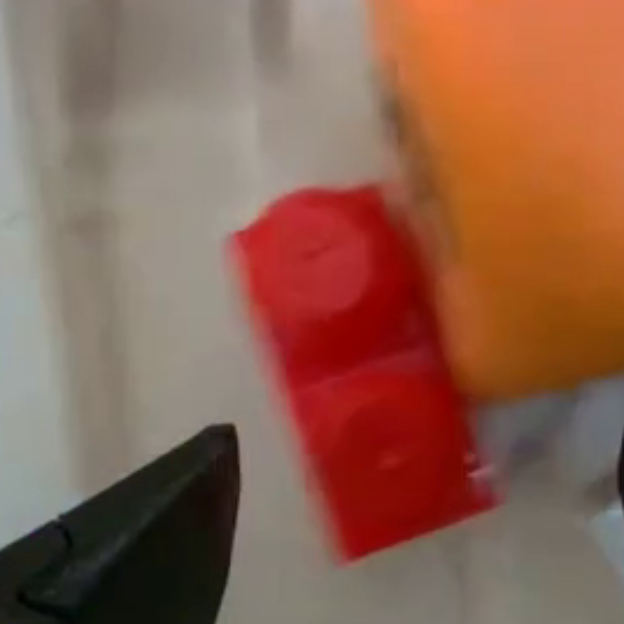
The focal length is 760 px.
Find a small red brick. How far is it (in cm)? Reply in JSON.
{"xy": [359, 371], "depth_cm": 12.1}
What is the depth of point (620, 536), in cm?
14.3
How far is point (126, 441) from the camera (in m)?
0.153
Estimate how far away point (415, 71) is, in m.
0.079
